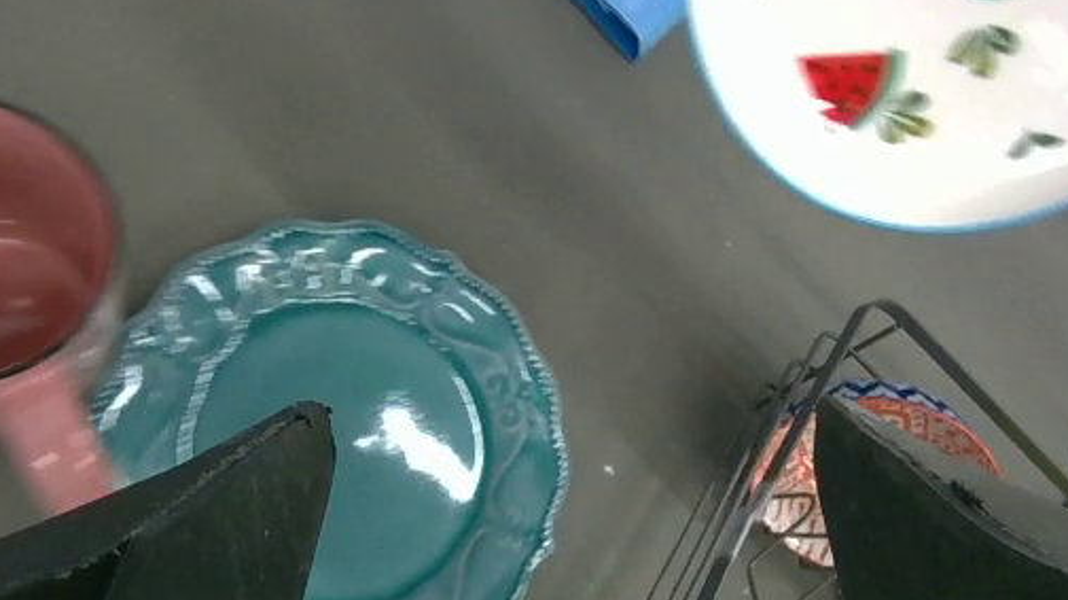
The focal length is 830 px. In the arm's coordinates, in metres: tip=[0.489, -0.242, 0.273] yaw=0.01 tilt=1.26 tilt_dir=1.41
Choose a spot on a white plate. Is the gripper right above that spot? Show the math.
White plate: pixel (1011, 121)
Where the gripper would land: (319, 533)
Offset right in the image ≈ 0.174 m
Offset up in the image ≈ 0.122 m
Image right, in the arm's axes = (cos(yaw), sin(yaw)) = (cos(0.01), sin(0.01)) = (1.000, 0.010)
Image up, in the arm's axes = (-sin(yaw), cos(yaw)) = (-0.010, 1.000)
Move = offset right × image right + offset up × image up = 0.174 × (1.000, 0.010) + 0.122 × (-0.010, 1.000) = (0.173, 0.124) m
Target = tip + move = (0.489, -0.242) + (0.173, 0.124) = (0.662, -0.118) m
Distance to move = √(0.173² + 0.124²) = 0.213 m
Lined up (within 0.02 m)? 0.213 ≥ 0.02, so no
